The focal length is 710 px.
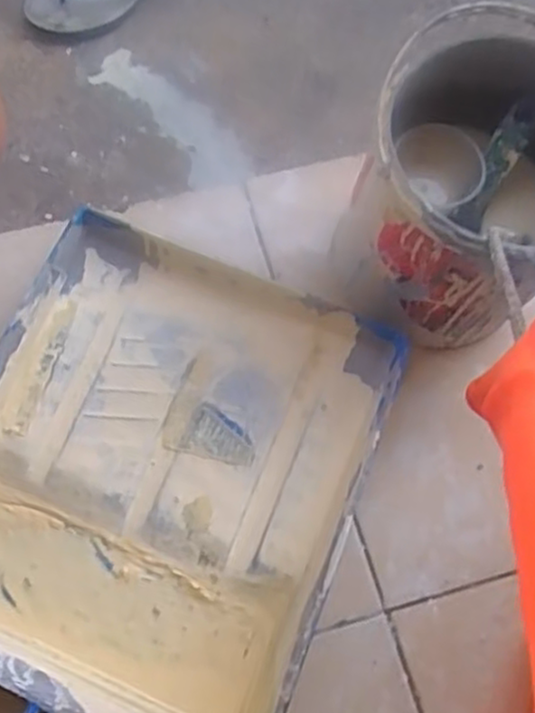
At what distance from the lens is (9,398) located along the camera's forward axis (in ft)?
1.777

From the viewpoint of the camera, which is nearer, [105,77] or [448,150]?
[448,150]

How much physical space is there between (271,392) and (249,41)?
17.27 inches

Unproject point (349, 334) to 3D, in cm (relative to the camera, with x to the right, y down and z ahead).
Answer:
(6.4, -1.8, 57.8)

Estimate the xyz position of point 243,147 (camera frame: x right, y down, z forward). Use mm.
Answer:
(-28, -225, 761)

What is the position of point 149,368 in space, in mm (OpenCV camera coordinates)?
(-96, 9, 566)

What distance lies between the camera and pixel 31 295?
53.4cm

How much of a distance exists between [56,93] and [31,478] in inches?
17.54

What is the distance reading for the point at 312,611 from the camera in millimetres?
491

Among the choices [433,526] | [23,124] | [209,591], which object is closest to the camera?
[209,591]

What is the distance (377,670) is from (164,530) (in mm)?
191

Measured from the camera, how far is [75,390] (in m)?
0.556

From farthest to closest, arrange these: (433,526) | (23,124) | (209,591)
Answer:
(23,124) → (433,526) → (209,591)

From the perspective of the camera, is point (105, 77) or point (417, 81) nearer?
point (417, 81)

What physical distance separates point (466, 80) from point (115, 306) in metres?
0.330

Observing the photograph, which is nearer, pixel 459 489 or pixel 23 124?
pixel 459 489

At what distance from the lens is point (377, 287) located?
0.587m

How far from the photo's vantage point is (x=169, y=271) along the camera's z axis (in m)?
0.584

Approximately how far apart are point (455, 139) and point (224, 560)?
0.370 meters

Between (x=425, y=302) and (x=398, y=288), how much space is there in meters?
0.023

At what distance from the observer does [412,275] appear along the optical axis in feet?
1.773

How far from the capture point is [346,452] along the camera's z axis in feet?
1.822

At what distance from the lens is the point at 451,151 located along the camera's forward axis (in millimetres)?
574
